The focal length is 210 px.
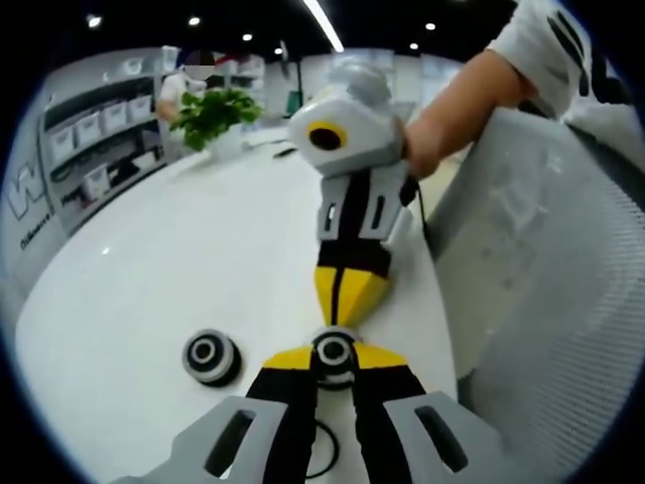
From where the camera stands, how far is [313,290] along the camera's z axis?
187 millimetres

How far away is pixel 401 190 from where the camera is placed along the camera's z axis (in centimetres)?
13.8

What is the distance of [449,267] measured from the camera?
0.723 ft

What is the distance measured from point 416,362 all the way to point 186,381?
0.562 ft

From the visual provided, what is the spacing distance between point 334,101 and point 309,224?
6.92 inches

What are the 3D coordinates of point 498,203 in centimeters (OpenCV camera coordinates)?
(17.2, -4.5, 16.4)

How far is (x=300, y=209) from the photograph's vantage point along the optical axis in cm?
31.2

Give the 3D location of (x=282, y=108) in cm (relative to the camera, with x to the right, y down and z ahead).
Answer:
(-97.4, -294.2, 375.8)

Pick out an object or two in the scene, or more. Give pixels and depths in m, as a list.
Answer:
- metal wheel [333, 348]: 0.127 m

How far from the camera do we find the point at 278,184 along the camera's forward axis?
40.7cm

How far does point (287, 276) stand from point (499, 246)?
210mm

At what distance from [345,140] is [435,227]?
0.599ft

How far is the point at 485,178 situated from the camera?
18.0 cm

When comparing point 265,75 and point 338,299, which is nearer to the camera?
point 338,299

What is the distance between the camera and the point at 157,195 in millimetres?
482

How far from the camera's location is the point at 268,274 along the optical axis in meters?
0.205

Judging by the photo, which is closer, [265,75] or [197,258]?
[197,258]

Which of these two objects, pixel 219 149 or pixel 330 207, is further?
pixel 219 149
